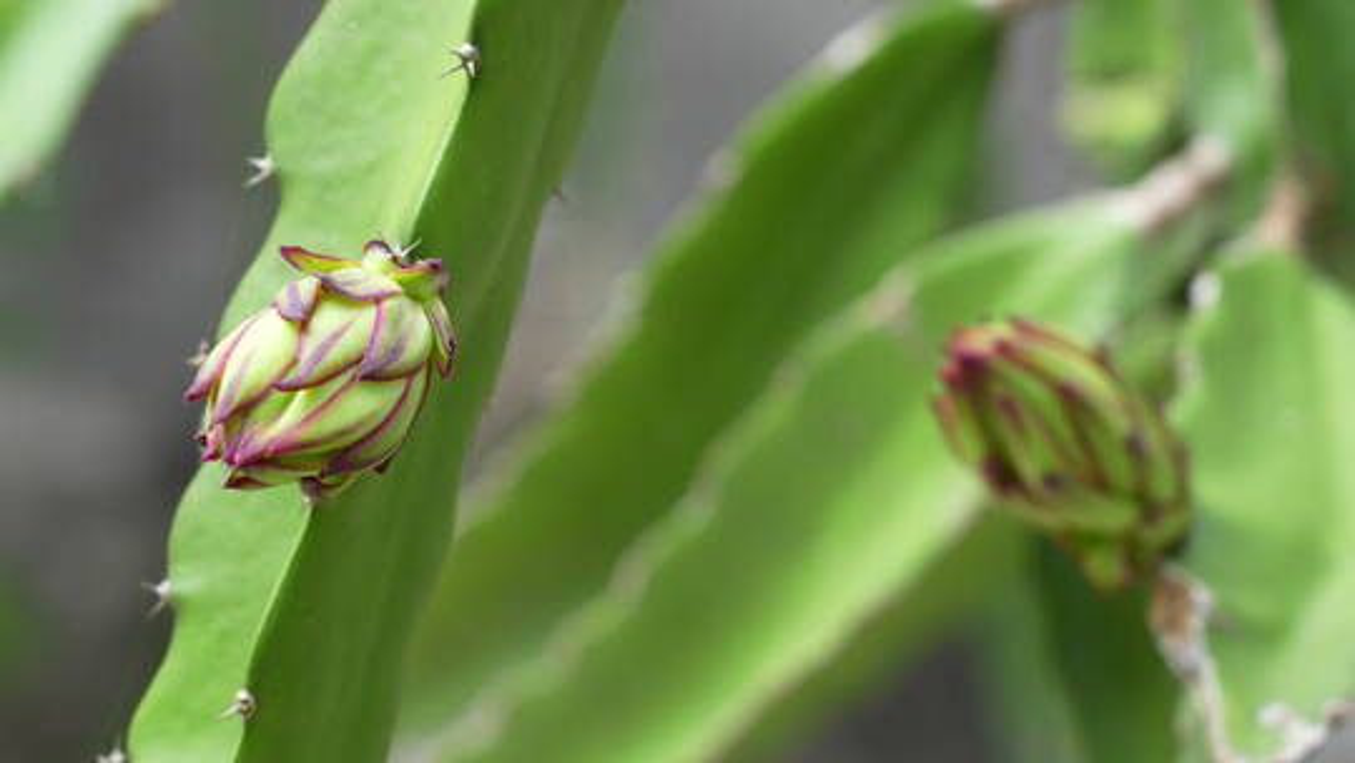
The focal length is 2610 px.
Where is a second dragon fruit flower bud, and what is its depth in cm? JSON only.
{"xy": [1067, 445], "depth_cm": 37.5}
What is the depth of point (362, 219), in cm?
30.8
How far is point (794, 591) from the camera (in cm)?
47.5
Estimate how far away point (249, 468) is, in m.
0.281
